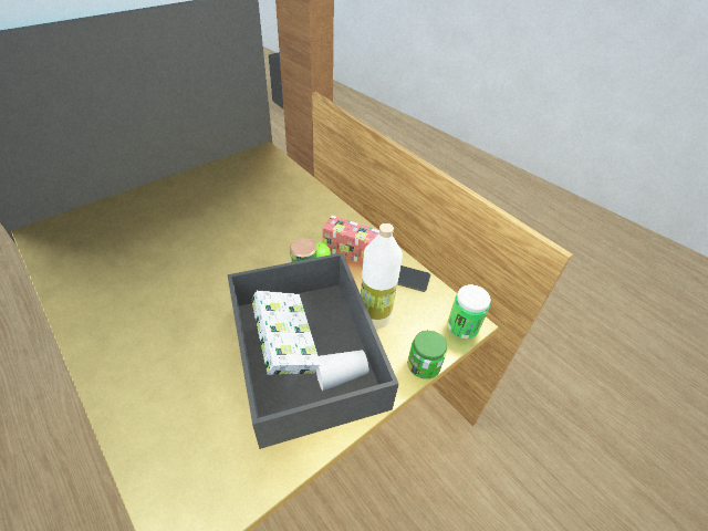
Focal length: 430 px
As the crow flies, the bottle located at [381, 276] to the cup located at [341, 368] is 22.6cm.
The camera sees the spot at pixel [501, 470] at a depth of 179.1cm.
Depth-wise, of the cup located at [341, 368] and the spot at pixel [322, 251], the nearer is the cup located at [341, 368].
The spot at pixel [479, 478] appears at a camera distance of 176.6cm.
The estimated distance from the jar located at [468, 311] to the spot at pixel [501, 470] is 109.6cm.
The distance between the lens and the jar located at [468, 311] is 105.0cm.
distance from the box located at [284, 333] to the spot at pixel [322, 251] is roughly 34.8cm
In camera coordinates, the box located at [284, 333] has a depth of 96.5cm.
